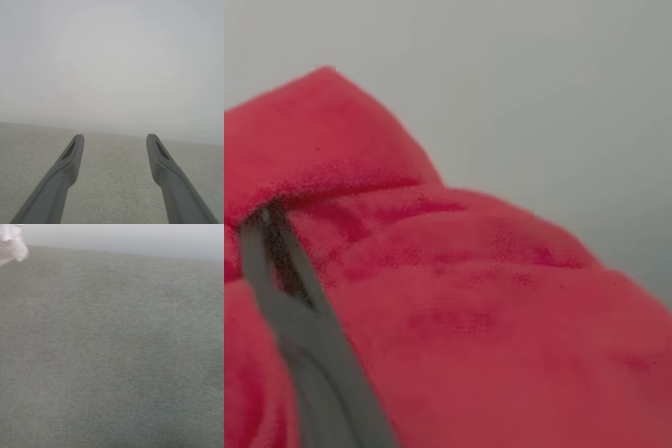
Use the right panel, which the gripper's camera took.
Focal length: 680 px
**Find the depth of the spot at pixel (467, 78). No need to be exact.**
50 cm

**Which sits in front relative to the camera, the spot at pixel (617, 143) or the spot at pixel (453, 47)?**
the spot at pixel (453, 47)

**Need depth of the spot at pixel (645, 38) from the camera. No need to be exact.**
51 cm

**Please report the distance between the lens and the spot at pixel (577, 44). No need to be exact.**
50 cm

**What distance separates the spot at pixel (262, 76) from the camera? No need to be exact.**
47 cm

